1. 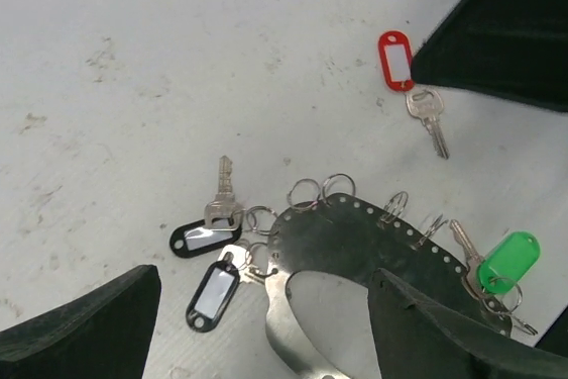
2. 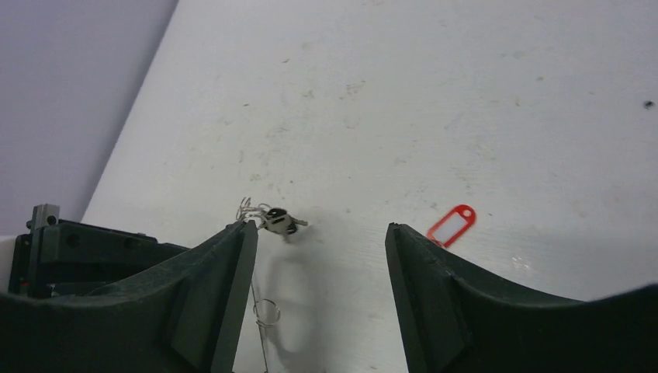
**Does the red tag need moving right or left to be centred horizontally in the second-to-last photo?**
left

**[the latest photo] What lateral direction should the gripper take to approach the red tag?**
right

